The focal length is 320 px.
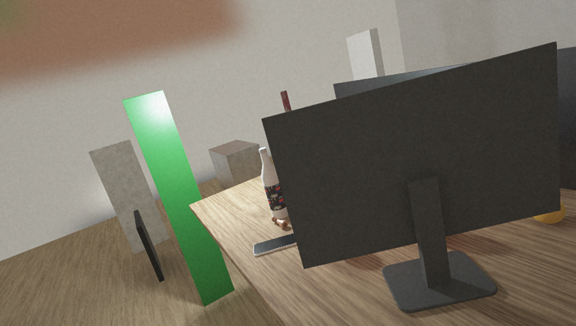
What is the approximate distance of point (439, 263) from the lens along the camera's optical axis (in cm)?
72.5

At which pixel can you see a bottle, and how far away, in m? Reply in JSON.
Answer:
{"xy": [272, 187], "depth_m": 1.282}

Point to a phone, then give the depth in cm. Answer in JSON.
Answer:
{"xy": [274, 244], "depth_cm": 111.6}

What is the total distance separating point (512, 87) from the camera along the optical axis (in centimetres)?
64.3

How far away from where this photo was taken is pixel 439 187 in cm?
70.2

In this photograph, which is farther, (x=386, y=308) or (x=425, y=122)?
(x=386, y=308)

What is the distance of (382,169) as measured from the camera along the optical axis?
27.16 inches

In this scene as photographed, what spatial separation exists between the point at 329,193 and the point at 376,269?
12.38 inches

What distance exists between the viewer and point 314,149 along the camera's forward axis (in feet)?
2.219

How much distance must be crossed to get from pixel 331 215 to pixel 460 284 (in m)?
0.337

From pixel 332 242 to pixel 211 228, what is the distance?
0.811 metres

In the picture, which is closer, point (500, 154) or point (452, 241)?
point (500, 154)

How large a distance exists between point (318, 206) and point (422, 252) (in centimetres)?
25.9

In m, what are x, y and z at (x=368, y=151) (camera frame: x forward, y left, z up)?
(0.679, -0.172, 0.024)

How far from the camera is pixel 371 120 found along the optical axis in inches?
25.99

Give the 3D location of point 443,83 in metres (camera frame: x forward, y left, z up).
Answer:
(0.640, -0.313, 0.161)

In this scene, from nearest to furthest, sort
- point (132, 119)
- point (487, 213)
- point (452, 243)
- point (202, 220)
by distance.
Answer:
1. point (487, 213)
2. point (452, 243)
3. point (202, 220)
4. point (132, 119)

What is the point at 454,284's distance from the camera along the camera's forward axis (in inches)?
28.82

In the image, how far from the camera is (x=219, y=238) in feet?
4.240

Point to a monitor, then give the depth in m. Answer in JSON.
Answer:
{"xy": [422, 170], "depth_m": 0.691}
